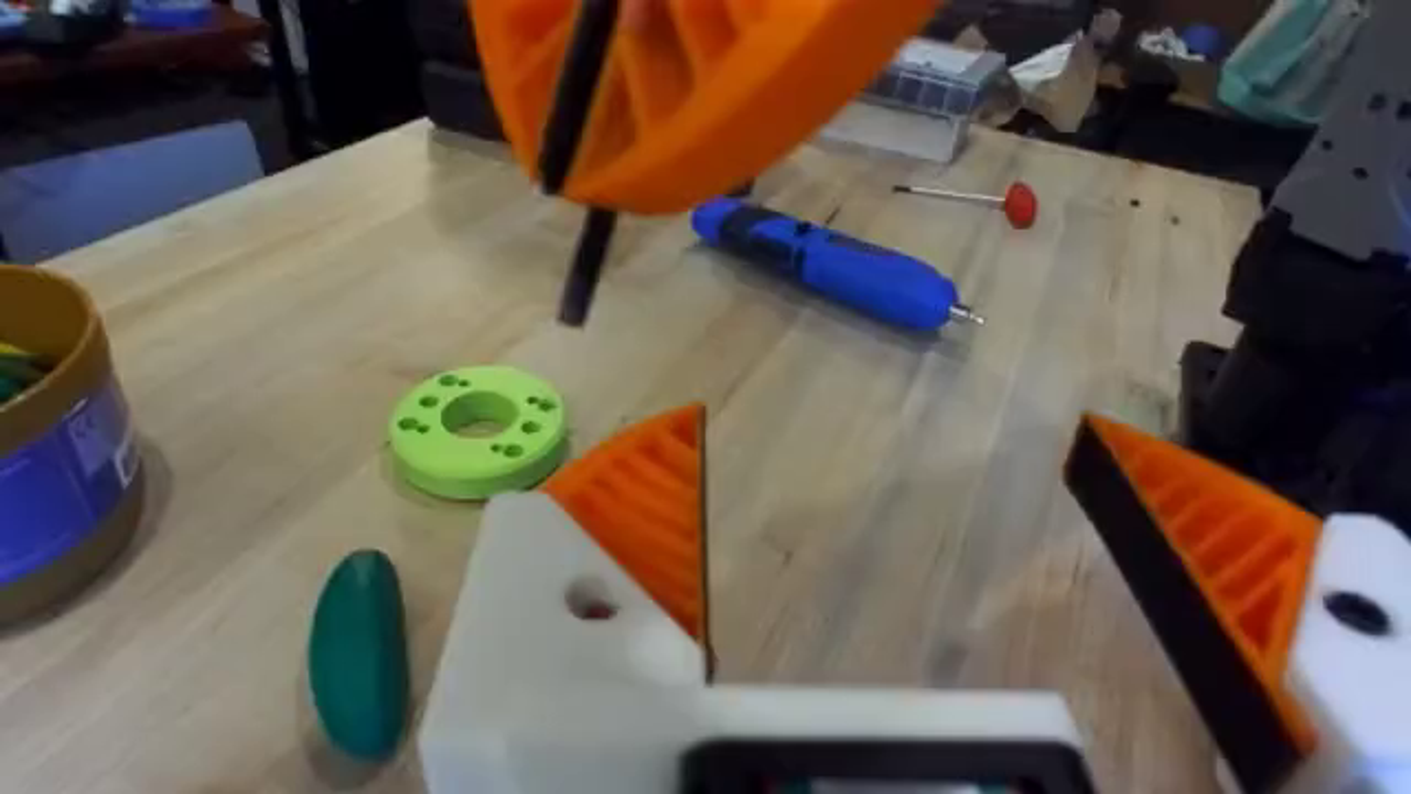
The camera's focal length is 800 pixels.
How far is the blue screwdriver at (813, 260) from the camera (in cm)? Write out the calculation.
True size ≈ 22.0 cm
Endpoints: (693, 219), (981, 318)
Size in the image = √((981 − 693)² + (318 − 219)²) = 305 px
Depth = focal length × true size ÷ size in the image = 800 × 22.0 ÷ 305 = 57.7 cm
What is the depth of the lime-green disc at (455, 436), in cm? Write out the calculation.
True size ≈ 8.5 cm
Endpoints: (391, 447), (565, 418)
Size in the image = √((565 − 391)² + (447 − 418)²) = 176 px
Depth = focal length × true size ÷ size in the image = 800 × 8.5 ÷ 176 = 38.6 cm
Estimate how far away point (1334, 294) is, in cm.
36.7
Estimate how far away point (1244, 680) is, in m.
0.142
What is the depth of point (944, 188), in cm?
75.5
